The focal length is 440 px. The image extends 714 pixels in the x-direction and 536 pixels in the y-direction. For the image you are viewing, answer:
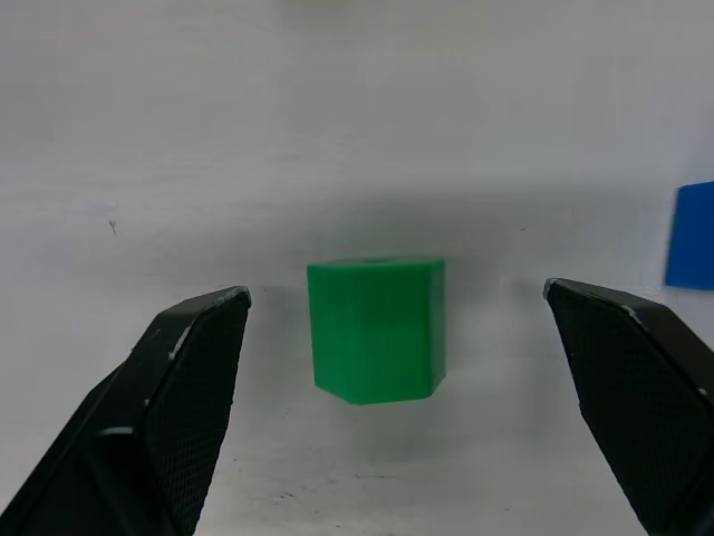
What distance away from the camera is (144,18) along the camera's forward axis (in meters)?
0.10

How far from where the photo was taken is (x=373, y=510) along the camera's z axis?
0.386ft

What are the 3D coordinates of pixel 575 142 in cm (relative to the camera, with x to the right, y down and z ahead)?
(5.8, -3.3, 11.6)

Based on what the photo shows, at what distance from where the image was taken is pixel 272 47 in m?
0.11

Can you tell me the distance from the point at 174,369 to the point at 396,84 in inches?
3.34

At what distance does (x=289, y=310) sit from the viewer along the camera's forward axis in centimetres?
11.1

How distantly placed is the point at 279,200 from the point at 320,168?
0.043 ft

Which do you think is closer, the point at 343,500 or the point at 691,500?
the point at 691,500

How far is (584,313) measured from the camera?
0.285 feet

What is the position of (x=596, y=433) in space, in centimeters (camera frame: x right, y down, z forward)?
(4.7, 3.3, 8.5)

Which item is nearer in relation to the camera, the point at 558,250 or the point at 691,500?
the point at 691,500

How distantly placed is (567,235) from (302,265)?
7.1 cm

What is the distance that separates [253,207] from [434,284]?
0.161 feet

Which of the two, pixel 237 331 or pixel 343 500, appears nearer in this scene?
pixel 237 331

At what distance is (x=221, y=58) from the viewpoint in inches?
4.19

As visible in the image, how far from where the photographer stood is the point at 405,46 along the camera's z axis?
110 millimetres

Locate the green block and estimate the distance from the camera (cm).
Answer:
(377,327), 8.9 cm

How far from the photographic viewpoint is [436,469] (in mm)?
117
